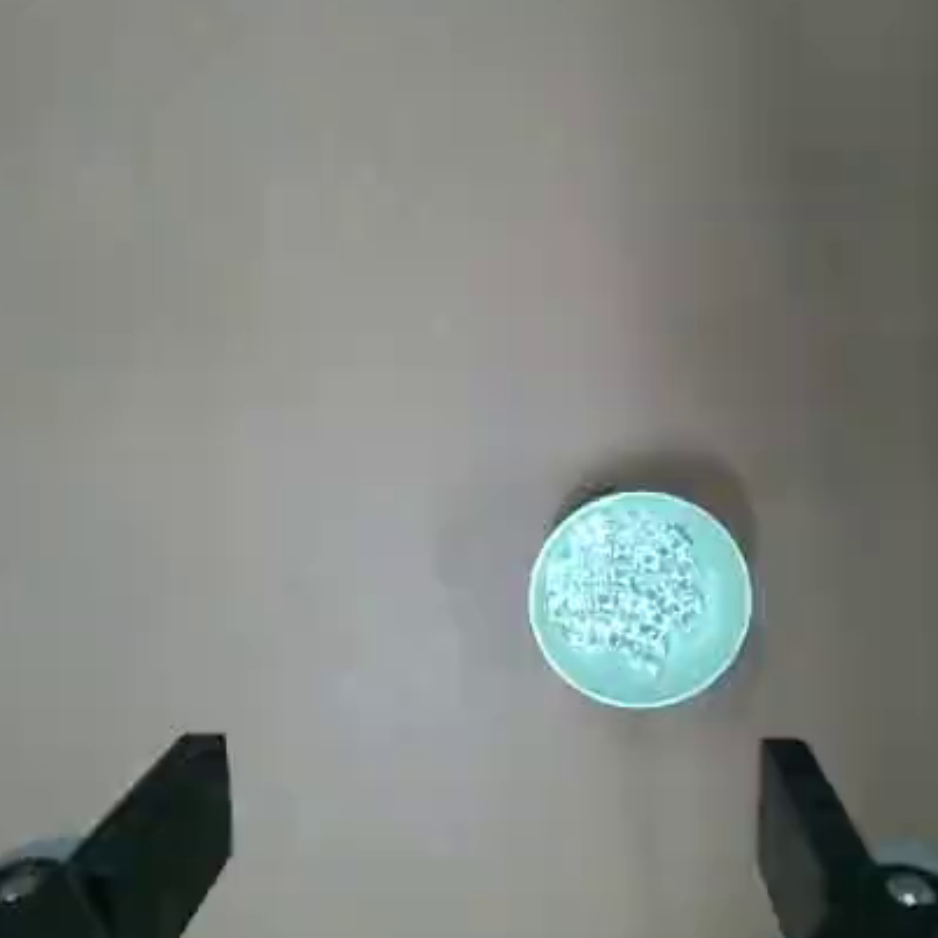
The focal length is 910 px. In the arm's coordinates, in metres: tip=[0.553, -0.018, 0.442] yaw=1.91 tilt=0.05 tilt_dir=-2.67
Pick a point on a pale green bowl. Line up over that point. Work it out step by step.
Pale green bowl: at (603, 677)
Where the gripper would land: (550, 480)
Gap right in the image ≈ 0.033 m
Gap up in the image ≈ -0.122 m
Image right, in the arm's axes = (cos(yaw), sin(yaw)) = (cos(1.91), sin(1.91)) = (-0.333, 0.943)
Image up, in the arm's axes = (-sin(yaw), cos(yaw)) = (-0.943, -0.333)
Move = gap right × image right + gap up × image up = 0.033 × (-0.333, 0.943) + (-0.122) × (-0.943, -0.333) = (0.104, 0.072) m
New position = tip + move = (0.553, -0.018) + (0.104, 0.072) = (0.657, 0.054) m
Length of the move = √(0.104² + 0.072²) = 0.126 m
Lined up to begin with (within 0.02 m)? 0.126 ≥ 0.02, so no
